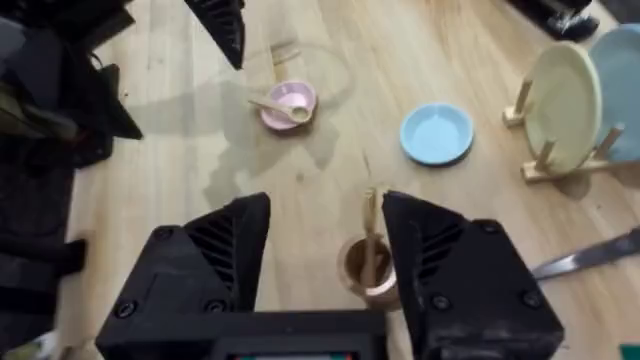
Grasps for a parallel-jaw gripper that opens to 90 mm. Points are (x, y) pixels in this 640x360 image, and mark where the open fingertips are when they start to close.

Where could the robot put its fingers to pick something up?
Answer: [[527, 65], [597, 55]]

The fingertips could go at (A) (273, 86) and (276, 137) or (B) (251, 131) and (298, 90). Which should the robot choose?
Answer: A

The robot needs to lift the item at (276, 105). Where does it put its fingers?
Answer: [[259, 116], [320, 95]]

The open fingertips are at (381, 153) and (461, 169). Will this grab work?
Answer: No

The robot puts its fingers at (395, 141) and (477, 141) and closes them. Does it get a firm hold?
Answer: Yes

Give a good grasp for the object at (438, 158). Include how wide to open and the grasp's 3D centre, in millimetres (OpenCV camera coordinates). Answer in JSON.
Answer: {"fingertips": [[395, 140], [478, 131]], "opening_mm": 90, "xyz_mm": [126, -44, 414]}

